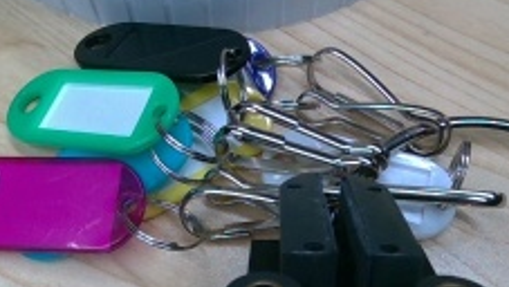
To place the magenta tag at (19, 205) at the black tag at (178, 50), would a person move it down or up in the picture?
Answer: up
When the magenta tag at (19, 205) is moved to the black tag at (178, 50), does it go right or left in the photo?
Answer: right
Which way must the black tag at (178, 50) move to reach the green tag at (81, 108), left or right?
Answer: left
